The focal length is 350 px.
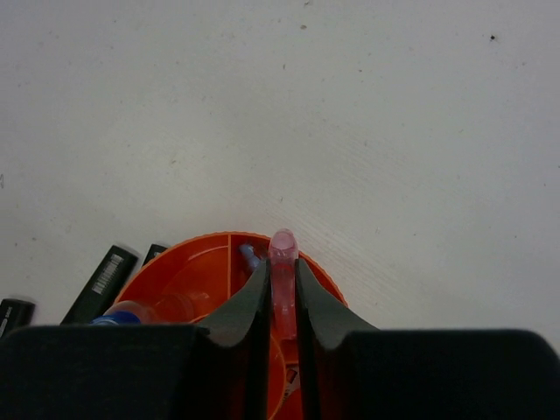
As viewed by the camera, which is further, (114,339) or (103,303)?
(103,303)

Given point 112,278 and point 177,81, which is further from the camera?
point 177,81

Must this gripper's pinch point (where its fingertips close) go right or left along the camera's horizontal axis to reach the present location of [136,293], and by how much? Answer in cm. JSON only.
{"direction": "left", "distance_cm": 8.7}

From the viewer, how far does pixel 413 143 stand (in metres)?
0.319

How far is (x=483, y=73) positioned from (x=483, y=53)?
22 millimetres

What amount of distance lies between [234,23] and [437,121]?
217mm

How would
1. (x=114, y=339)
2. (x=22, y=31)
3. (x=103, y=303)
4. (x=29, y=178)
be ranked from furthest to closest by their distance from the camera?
(x=22, y=31) > (x=29, y=178) > (x=103, y=303) > (x=114, y=339)

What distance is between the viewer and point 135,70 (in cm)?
32.0

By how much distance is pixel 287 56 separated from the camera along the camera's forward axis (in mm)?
329

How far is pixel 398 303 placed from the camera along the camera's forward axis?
294mm

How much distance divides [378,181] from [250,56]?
170 mm

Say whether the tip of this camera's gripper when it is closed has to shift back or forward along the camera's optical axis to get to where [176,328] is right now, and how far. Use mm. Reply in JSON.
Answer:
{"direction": "back", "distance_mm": 115}

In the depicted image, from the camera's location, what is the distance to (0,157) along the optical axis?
0.987 ft

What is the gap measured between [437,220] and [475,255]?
45 millimetres

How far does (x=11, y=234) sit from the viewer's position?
0.290 meters

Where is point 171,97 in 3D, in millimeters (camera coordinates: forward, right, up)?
(317, -107, 109)

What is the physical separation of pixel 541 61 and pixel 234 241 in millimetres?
358

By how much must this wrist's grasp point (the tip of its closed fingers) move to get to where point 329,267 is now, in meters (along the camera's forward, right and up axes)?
(0.147, 0.038, -0.027)

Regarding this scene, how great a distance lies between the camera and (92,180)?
301 mm

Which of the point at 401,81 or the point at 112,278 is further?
the point at 401,81

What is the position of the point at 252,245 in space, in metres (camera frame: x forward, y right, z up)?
(0.213, -0.021, -0.019)

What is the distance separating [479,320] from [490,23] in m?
0.293

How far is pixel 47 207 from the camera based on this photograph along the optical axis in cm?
29.5

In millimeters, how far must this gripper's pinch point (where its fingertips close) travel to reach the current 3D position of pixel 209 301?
92

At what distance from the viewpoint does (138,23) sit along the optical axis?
0.329 metres

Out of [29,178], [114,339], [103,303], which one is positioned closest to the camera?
[114,339]

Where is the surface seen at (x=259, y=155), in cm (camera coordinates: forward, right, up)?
(31.1, -2.5, 5.4)
